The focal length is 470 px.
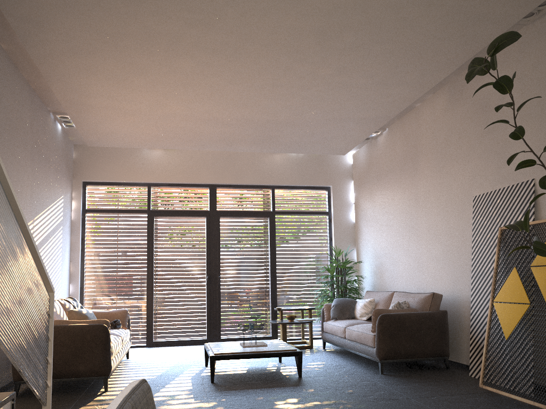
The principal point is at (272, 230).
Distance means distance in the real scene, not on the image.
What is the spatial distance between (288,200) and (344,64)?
4.16m

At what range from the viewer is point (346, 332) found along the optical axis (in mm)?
6450

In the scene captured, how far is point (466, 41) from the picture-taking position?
4692 millimetres

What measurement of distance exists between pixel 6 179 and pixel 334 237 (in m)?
7.16

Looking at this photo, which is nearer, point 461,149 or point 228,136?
point 461,149

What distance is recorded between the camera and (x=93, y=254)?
826 cm

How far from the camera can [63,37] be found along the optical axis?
176 inches

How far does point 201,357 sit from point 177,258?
7.27ft

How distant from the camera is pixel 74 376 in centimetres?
477

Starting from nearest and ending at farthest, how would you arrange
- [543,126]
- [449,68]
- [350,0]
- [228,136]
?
[350,0]
[543,126]
[449,68]
[228,136]

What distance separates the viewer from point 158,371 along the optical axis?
589 cm

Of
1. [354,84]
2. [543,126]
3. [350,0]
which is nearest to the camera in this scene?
[350,0]

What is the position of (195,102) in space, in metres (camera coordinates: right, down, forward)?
(-1.00, -1.66, 6.13)

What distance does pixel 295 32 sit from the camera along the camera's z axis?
447 cm

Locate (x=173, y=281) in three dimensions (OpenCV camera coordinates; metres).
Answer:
(-1.80, 0.93, 8.48)

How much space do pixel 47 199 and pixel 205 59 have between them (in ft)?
10.6

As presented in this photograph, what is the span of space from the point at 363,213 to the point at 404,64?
151 inches

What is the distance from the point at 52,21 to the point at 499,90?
12.6ft

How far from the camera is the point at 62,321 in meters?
4.89

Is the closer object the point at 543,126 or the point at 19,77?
the point at 543,126

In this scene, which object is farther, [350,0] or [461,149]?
[461,149]

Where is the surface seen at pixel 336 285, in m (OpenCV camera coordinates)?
(1.19, 1.04, 8.90)

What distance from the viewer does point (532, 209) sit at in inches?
178
